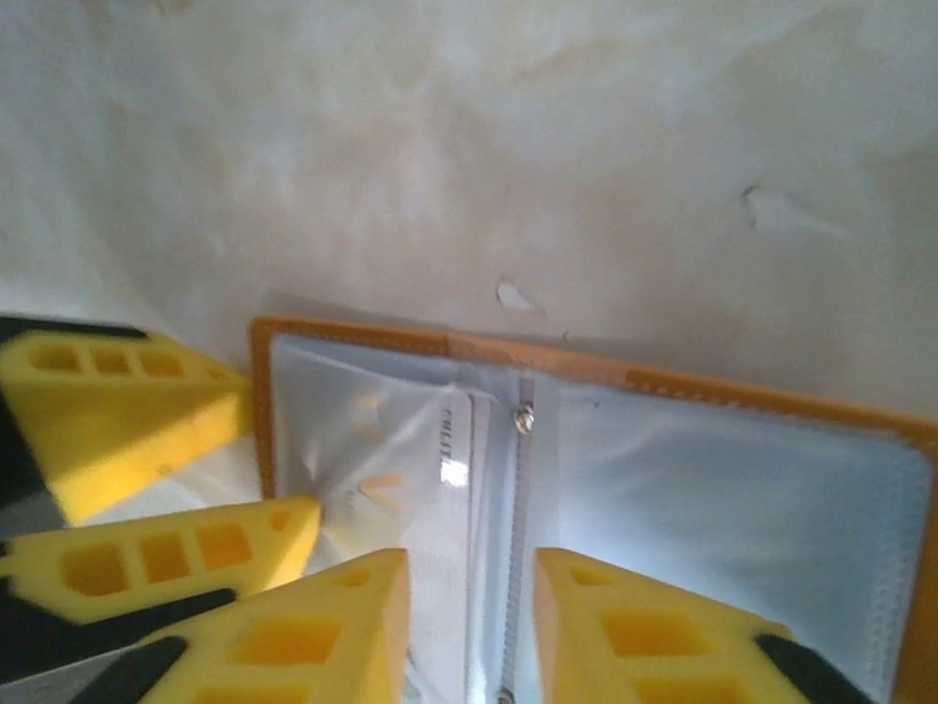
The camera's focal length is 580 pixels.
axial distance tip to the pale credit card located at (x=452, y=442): 4.1 centimeters.
